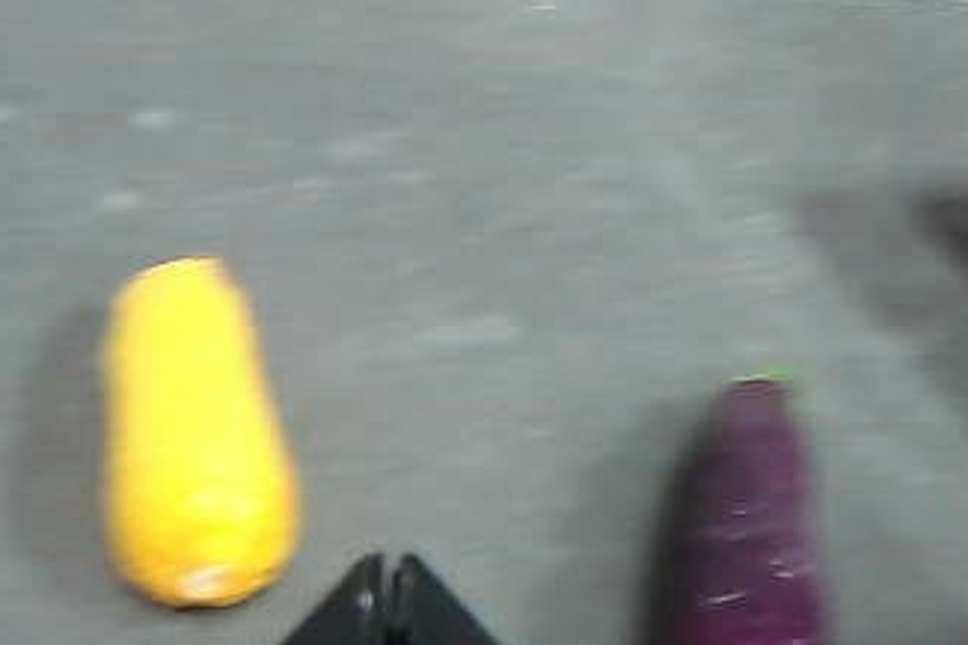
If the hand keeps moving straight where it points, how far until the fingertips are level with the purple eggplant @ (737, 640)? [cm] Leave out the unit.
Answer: 14.3
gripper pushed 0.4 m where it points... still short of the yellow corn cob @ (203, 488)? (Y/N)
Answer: N
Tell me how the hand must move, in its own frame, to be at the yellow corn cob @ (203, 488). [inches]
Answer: left: 1.7; down: 3.0; forward: 6.8
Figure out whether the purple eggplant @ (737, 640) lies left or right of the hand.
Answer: right
